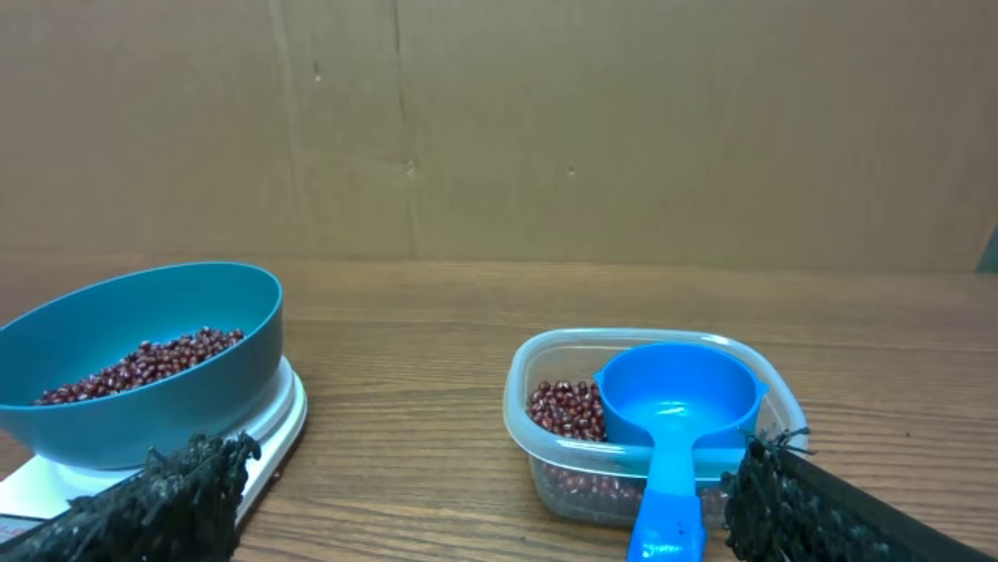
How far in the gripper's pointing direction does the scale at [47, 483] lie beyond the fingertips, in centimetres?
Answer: 14.8 cm
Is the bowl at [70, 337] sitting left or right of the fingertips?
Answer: left
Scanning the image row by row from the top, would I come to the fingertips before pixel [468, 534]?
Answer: yes
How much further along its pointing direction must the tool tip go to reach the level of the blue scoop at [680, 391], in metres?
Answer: 0.195 m
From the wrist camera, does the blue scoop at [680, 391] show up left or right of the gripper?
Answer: right
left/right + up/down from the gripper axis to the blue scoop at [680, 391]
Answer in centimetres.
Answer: right: 11.9 cm / down: 13.0 cm
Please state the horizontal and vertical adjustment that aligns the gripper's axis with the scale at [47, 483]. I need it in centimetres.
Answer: left: 26.8 cm / down: 16.5 cm
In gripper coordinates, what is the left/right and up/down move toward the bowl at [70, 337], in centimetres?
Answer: left: 29.3 cm / down: 10.9 cm
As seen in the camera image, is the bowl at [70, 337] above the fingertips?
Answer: yes
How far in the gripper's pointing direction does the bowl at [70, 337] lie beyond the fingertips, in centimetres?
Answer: 22.2 cm
